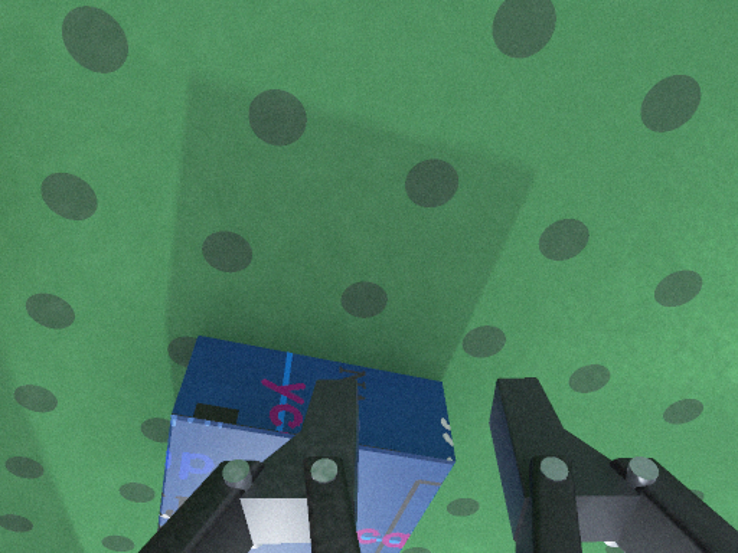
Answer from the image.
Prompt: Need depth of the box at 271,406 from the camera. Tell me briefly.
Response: 15cm from the camera.

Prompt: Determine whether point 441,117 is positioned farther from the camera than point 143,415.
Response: no

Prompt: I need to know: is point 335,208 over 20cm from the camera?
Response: no

